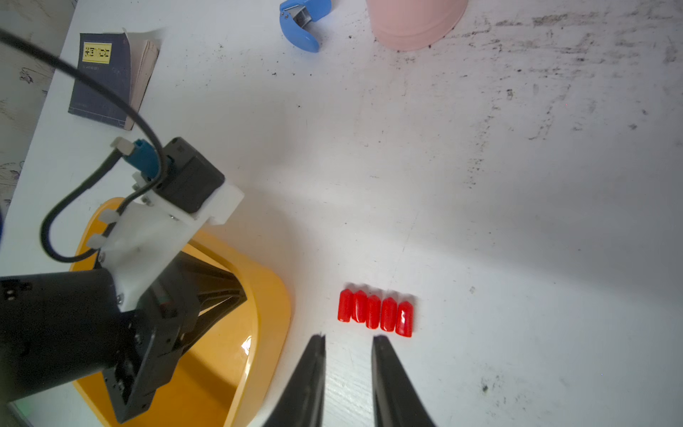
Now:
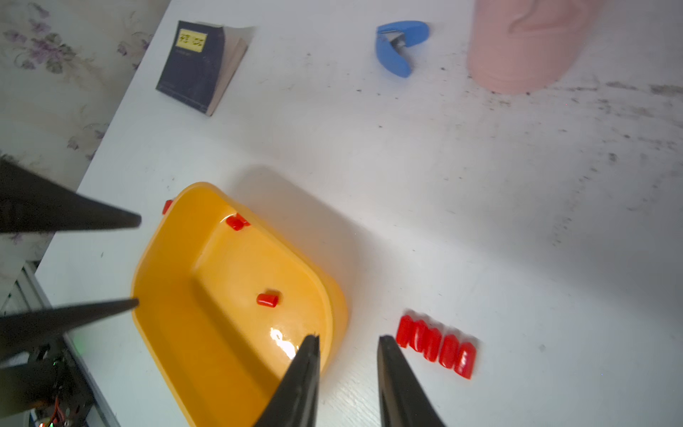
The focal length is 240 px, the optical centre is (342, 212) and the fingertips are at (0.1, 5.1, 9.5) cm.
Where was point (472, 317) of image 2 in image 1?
[407, 275]
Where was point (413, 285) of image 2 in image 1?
[350, 258]
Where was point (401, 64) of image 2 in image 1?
[309, 39]
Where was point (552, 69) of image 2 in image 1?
[446, 17]
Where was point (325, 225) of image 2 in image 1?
[257, 216]
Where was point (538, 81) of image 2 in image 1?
[437, 32]
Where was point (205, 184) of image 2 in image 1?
[117, 199]
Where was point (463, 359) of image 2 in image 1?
[402, 318]
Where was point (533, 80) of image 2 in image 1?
[432, 31]
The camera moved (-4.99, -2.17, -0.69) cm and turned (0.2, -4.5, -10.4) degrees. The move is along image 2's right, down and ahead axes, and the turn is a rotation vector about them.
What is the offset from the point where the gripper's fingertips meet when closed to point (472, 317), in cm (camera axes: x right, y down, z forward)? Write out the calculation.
In image 1: (407, 275)
Lens distortion: small
Corrected for the turn = (407, 275) rotated by (-0.2, 4.5, 10.4) degrees = (415, 290)
Disparity in x = 415 − 472 = -57 px
Pixels from centre = 415 − 342 = 73 px
Depth = (focal length × move right − pixels from centre × move ahead) / disparity = (240 × (-4.99) − 73 × (-0.69)) / (-57) = (-1197.6 − (-50.37)) / (-57) = -1147.23 / (-57) = 20.1 cm
Right of the camera ≈ 10.8 cm
Down from the camera ≈ 8.3 cm
From the fingertips = (right, down, depth) − fingertips = (10.8, 8.3, 20.1) − (0.1, 5.1, 9.5) = (10.7, 3.2, 10.6) cm
If I closed now, would that point be between the fingertips? no
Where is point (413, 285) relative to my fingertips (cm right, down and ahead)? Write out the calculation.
In image 1: (350, 258)
Lens distortion: small
Corrected for the turn = (350, 258) rotated by (-0.2, 4.5, 10.4) degrees = (360, 261)
Disparity in x = 360 − 413 = -53 px
Pixels from centre = 360 − 342 = 18 px
Depth = (focal length × move right − pixels from centre × move ahead) / disparity = (240 × (-4.99) − 18 × (-0.69)) / (-53) = (-1197.6 − (-12.42)) / (-53) = -1185.18 / (-53) = 22.4 cm
Right of the camera ≈ 6.7 cm
Down from the camera ≈ 6.4 cm
From the fingertips = (right, down, depth) − fingertips = (6.7, 6.4, 22.4) − (0.1, 5.1, 9.5) = (6.6, 1.3, 12.9) cm
If I closed now, would that point be between the fingertips? no
